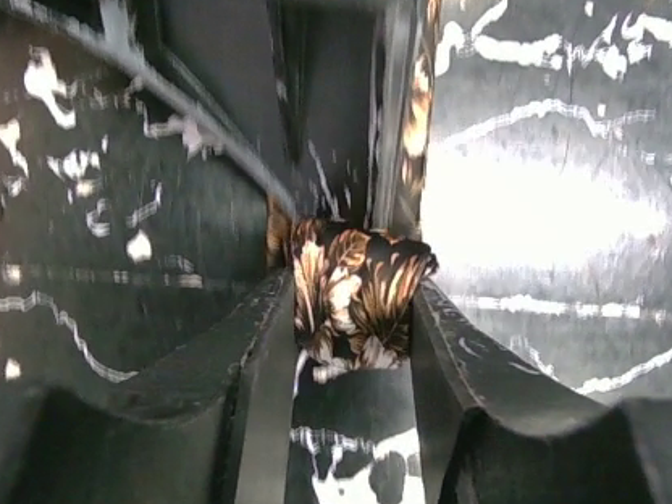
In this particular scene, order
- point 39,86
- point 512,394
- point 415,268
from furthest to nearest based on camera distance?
1. point 39,86
2. point 415,268
3. point 512,394

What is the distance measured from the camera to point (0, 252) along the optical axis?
18.2 centimetres

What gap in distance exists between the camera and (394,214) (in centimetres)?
16.7

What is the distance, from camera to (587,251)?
0.186m

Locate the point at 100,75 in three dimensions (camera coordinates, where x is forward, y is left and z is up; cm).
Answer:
(18.2, 6.8, 5.1)

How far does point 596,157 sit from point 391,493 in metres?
0.116

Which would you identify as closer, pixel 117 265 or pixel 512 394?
pixel 512 394

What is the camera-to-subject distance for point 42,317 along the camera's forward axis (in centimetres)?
18.2

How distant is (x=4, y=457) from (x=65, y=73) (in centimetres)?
17.1

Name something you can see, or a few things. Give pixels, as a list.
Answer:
- tie (412, 105)

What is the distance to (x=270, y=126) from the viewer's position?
5.82 inches

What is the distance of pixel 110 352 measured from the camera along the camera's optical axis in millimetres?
183

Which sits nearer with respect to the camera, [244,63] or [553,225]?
[244,63]

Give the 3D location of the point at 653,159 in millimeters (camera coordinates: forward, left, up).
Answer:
(186, -97, 28)

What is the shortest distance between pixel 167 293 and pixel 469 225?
0.089 m

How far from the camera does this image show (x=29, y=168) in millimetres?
182

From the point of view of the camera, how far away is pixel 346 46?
0.128m
